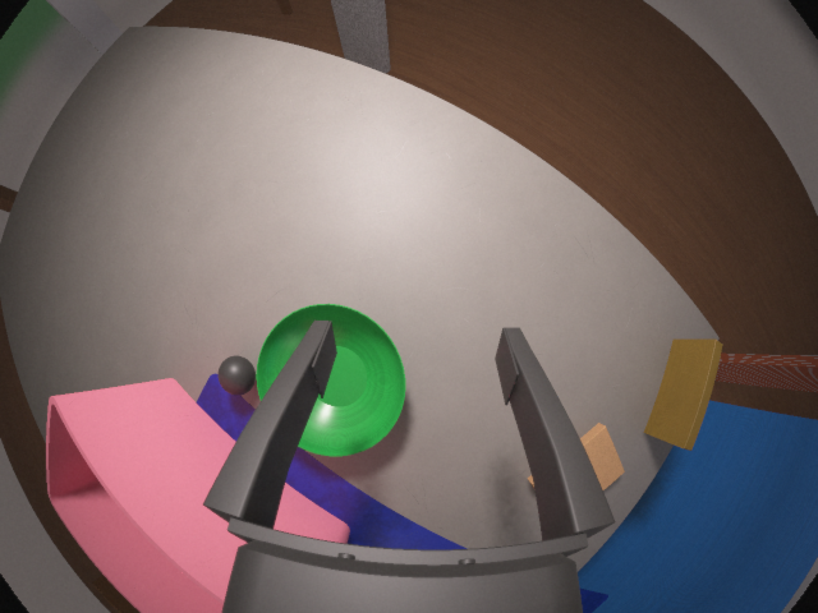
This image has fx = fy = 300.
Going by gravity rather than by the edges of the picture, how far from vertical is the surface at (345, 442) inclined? 39 degrees
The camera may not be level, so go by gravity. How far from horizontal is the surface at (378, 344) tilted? 46 degrees
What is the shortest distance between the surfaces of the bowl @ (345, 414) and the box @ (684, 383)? 11.8in
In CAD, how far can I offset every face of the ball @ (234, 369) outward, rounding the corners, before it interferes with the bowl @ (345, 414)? 0.7in
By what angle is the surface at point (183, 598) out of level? 90 degrees
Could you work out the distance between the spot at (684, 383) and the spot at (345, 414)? 14.7in
